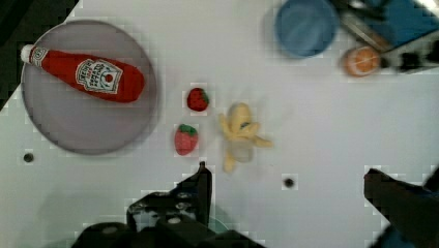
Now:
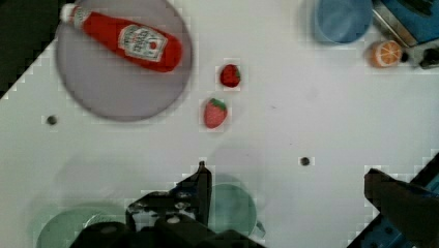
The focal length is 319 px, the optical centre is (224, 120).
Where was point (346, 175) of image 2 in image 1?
[390, 142]
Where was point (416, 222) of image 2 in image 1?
on the gripper
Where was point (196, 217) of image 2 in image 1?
on the gripper
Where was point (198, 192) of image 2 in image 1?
on the gripper
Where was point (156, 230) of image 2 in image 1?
on the gripper
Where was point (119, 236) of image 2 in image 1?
on the gripper
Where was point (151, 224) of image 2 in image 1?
on the gripper
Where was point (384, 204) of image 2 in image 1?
on the gripper
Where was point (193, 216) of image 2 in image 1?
on the gripper
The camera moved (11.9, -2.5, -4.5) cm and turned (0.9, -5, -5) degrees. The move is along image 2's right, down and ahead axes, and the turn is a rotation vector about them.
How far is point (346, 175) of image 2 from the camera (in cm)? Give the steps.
Same point in image 1: (390, 142)
Lens distortion: small
Corrected for the turn = (390, 142) rotated by (-0.9, 5, 5) degrees = (424, 165)
Shift in x = 424 - 346 = 78 px
Pixels from centre = 424 - 224 = 200 px
Depth = (focal length × move right - pixels from centre × move ahead) / shift = (319 × 11.9 - 200 × (-4.5)) / 78 = (3796.1 - (-900)) / 78 = 4696.1 / 78 = 60.2 cm
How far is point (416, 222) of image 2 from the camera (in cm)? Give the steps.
Same point in image 1: it moves with the camera, so can't triangulate
Depth by eye ≈ 12.5 cm
